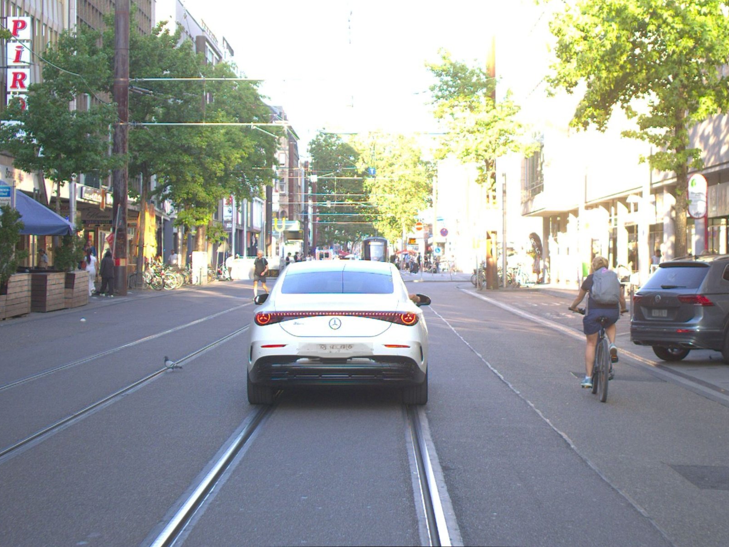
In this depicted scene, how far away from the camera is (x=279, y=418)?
14.6 metres

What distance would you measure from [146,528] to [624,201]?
2252 inches

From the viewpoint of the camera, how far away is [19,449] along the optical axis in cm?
1239

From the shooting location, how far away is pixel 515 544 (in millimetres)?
8327

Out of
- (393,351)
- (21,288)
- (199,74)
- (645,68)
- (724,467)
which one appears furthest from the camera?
(199,74)

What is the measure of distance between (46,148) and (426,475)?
122ft

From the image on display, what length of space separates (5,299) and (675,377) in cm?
1761

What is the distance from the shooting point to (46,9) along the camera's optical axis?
60.8 m

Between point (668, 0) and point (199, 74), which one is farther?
point (199, 74)

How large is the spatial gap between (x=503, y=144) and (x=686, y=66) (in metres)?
47.0

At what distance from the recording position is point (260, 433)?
13.6 m

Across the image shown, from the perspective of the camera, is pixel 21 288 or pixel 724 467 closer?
pixel 724 467

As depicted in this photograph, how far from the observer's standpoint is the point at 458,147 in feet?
244

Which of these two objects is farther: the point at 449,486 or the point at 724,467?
the point at 724,467

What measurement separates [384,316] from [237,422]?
1687 mm

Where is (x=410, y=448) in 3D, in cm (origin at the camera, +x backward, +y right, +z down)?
(-1246, 37, 138)

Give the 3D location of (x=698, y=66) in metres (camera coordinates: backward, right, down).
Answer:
(-28.29, 6.08, -3.73)

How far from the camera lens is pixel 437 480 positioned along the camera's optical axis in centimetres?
1073

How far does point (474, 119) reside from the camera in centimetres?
7374

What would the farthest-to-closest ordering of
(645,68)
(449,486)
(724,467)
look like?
(645,68)
(724,467)
(449,486)

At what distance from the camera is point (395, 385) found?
577 inches

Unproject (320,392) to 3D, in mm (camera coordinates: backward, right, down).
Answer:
(-14727, -408, 1114)

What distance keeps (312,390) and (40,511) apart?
5.55 metres
